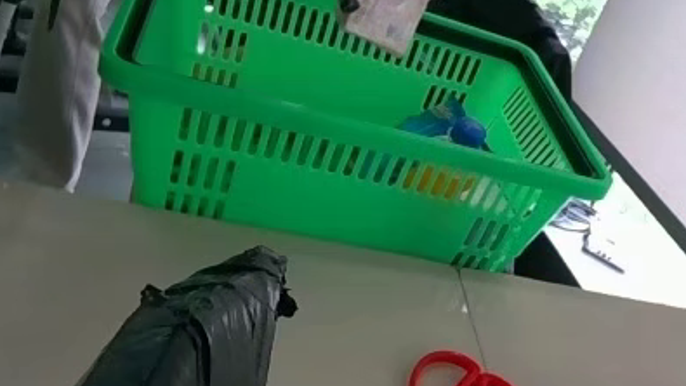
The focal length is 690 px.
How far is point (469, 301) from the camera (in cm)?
56.6
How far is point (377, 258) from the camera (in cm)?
56.5
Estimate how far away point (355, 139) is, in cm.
46.5
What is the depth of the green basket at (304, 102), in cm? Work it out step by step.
True size ≈ 38.8 cm
Edge pixels: (101, 63), (602, 159)
Apparent size = sqrt((602 - 101)^2 + (159 - 63)^2) = 510 px
Depth = focal length * true size / apparent size = 690 * 38.8 / 510 = 52.5 cm
